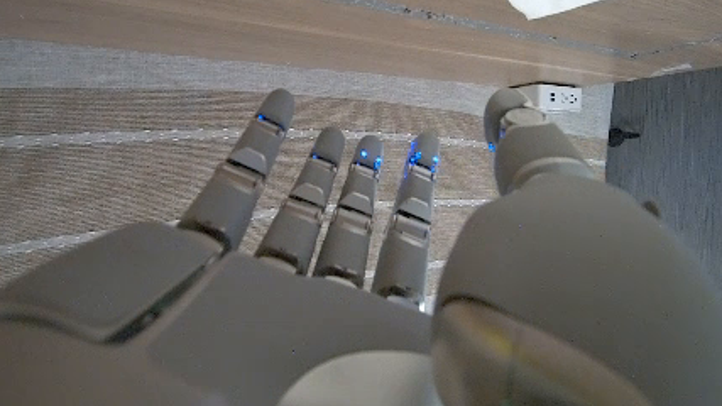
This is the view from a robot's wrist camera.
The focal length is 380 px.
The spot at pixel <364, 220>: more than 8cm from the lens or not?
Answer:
yes
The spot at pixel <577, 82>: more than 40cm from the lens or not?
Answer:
yes
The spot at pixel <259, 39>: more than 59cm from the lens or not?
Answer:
no
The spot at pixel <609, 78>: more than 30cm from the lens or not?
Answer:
yes
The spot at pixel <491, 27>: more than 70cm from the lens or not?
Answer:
no
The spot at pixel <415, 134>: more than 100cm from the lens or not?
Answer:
no
